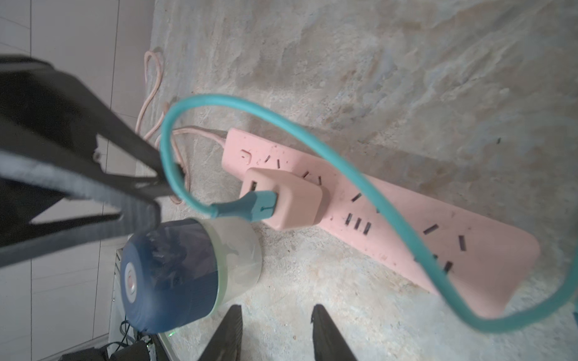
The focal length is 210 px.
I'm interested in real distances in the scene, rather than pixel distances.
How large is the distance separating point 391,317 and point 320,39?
0.732 feet

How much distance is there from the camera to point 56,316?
0.50 m

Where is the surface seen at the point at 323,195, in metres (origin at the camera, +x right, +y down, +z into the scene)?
(0.024, 0.011, 0.152)

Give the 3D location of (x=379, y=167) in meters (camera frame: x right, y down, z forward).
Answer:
(0.068, -0.009, 0.164)

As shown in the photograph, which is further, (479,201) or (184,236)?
(184,236)

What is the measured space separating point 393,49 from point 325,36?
6.4 cm

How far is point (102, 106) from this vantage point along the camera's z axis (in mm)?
117

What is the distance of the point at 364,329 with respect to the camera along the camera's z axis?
0.16 meters

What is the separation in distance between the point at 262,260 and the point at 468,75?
21.8 centimetres

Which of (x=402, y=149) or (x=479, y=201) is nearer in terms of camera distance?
(x=479, y=201)

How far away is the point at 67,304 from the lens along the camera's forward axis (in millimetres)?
511

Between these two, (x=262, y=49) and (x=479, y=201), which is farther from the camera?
(x=262, y=49)

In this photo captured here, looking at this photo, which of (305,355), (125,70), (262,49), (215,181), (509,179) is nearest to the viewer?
(509,179)

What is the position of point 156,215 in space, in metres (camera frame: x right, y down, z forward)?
(-0.064, 0.016, 0.096)

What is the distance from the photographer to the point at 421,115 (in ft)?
0.49

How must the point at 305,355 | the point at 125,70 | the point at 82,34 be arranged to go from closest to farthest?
the point at 305,355, the point at 82,34, the point at 125,70

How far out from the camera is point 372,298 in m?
0.16

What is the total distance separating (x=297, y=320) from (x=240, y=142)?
0.579ft

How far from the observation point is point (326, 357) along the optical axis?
0.07 metres

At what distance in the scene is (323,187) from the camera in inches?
6.17

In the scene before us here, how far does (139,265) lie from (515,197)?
0.795 feet

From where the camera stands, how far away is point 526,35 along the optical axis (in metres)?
0.12

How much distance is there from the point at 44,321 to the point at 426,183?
2.867 ft
